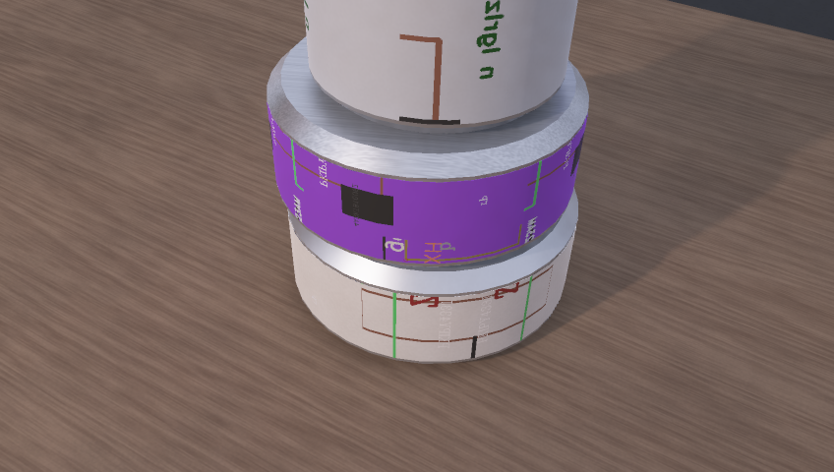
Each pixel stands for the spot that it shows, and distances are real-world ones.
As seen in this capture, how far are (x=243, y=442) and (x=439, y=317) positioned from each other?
0.195 ft

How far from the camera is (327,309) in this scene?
21.6 centimetres

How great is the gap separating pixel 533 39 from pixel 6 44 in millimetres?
288

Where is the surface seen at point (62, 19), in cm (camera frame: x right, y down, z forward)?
(-17.2, -10.5, 37.8)

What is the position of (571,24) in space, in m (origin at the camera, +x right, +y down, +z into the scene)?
(0.036, -0.049, 0.181)

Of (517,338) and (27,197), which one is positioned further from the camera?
(27,197)

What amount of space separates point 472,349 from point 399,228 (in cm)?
4.7

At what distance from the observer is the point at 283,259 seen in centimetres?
25.1

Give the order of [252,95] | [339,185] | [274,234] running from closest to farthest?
[339,185], [274,234], [252,95]

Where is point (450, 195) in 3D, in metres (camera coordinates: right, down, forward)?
(0.008, -0.009, 0.178)

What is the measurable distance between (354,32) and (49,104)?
0.671 ft

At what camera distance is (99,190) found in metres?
0.276

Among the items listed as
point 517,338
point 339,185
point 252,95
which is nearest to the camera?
point 339,185

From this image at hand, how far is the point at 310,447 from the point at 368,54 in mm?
99

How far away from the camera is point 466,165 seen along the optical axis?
0.176 metres

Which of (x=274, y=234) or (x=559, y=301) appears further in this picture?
(x=274, y=234)

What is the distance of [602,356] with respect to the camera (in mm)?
223

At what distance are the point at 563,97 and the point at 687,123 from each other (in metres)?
0.145

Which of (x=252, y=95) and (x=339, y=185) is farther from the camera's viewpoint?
(x=252, y=95)

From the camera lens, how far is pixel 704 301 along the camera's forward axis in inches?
9.47

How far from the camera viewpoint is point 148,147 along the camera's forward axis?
11.69 inches

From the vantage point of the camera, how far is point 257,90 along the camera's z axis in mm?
330

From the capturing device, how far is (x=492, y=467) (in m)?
0.194
